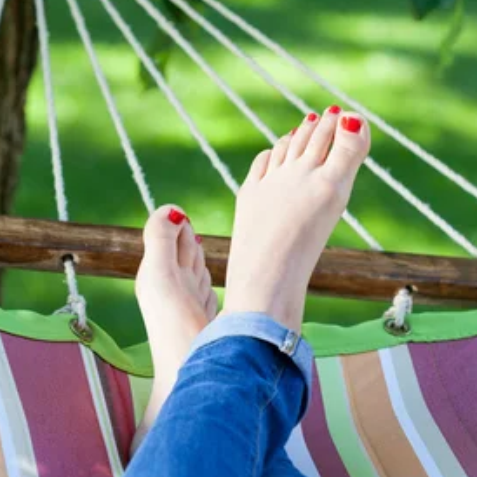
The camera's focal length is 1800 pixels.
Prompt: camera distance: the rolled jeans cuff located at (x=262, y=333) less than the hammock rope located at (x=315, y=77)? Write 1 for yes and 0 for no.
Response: 1

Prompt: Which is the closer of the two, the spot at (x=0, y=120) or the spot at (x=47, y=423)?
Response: The spot at (x=47, y=423)

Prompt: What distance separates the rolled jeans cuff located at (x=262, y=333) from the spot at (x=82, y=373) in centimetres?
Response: 23 centimeters

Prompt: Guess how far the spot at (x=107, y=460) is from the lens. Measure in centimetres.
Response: 185 centimeters

